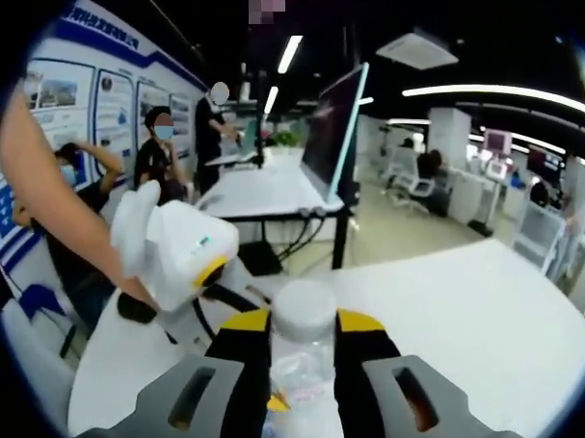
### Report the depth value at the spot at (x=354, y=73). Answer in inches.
10.9

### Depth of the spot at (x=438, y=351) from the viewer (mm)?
197

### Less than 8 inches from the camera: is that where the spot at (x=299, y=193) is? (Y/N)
N

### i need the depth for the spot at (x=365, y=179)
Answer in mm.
4320

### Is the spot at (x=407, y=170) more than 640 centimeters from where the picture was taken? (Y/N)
N

